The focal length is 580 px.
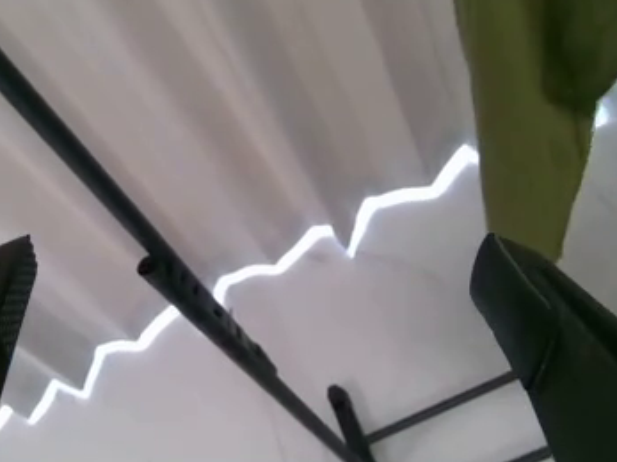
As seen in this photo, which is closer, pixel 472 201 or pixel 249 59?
pixel 249 59

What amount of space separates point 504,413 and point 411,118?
62.7 centimetres

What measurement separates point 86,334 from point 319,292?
1.948ft

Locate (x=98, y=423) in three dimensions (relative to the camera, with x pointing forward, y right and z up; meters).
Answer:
(1.342, -0.518, -0.480)

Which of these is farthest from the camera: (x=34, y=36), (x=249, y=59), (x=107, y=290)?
(x=107, y=290)

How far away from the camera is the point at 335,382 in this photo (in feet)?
3.98

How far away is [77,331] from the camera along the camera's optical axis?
1.36 meters

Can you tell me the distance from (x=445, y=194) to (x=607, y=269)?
372 millimetres

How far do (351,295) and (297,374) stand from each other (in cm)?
21.5

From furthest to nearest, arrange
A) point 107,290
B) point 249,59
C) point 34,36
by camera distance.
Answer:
point 107,290 > point 249,59 > point 34,36

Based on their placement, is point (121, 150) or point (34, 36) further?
point (121, 150)

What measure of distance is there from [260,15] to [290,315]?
65.7cm

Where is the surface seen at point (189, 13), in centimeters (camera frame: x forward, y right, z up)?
(99.6, -20.7, 37.5)

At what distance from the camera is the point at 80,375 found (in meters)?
1.41

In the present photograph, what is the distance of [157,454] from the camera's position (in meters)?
1.24

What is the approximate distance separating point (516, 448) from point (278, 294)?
1.983 feet

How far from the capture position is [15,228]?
43.51 inches

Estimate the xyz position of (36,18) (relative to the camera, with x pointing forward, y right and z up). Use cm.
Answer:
(89.8, -44.2, 34.9)

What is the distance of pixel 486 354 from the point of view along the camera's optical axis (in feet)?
3.76

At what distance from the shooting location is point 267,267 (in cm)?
145.3

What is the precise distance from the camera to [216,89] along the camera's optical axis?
110.6 cm

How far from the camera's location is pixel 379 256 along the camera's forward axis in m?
1.37

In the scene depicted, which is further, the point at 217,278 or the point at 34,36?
the point at 217,278
